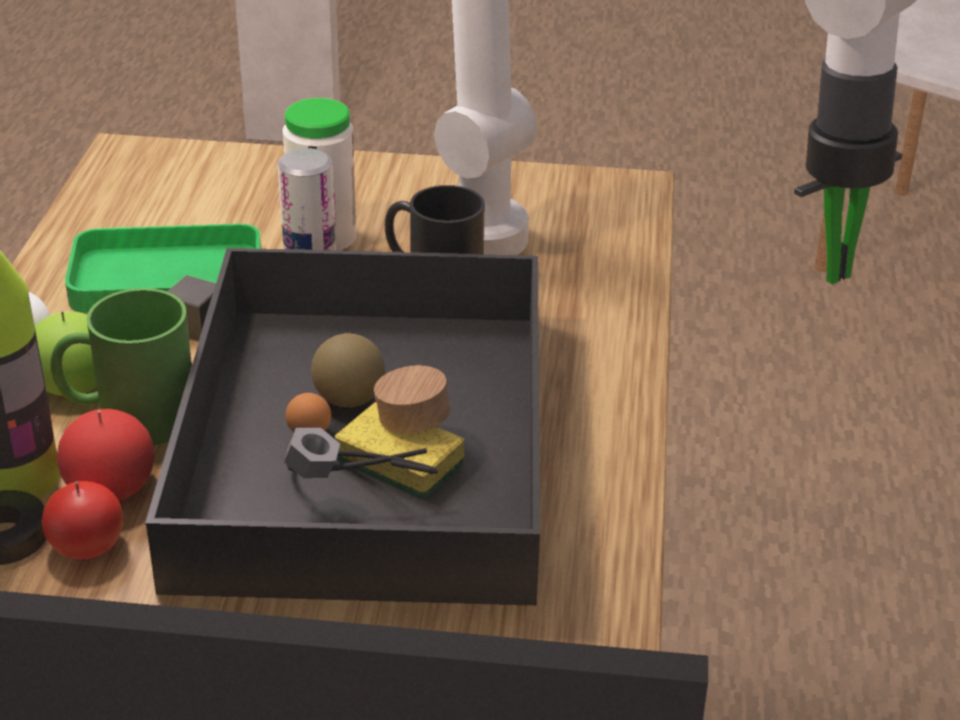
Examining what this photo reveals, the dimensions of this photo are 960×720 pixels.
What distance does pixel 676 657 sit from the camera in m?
0.87

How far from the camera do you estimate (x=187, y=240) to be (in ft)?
5.52

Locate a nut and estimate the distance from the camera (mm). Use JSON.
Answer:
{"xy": [311, 453], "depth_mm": 1308}

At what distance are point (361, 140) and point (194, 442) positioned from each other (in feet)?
7.44

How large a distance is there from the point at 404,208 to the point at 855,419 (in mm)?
1408

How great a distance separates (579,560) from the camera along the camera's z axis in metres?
1.31

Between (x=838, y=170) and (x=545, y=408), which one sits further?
(x=545, y=408)

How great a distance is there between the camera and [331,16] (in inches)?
133.69

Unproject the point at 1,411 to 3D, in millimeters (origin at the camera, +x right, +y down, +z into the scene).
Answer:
(-385, 41, 1295)

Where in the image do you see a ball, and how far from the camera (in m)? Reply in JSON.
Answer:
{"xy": [308, 412], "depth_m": 1.401}

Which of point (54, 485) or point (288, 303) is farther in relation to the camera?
point (288, 303)

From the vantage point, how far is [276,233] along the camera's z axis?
171.7cm

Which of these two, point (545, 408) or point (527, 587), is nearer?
point (527, 587)

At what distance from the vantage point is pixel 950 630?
93.01 inches

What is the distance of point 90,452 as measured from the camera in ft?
4.30

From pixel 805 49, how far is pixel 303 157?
268.7 cm

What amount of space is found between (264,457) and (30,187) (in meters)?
2.17

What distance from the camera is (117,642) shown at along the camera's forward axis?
886 mm

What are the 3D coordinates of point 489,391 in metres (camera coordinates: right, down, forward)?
(0.009, 0.029, 1.487)
